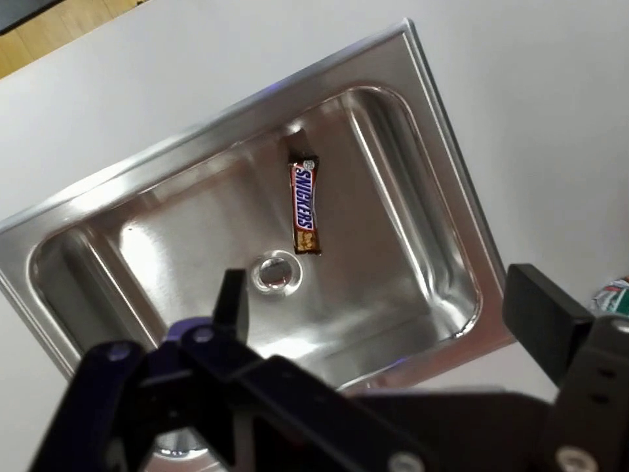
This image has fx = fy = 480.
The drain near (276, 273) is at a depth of 0.618 m.
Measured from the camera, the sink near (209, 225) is 0.590 m away.
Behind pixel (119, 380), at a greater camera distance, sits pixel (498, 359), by 0.580 m.
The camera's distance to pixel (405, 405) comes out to 0.095 m.
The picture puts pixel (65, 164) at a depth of 0.442 m.
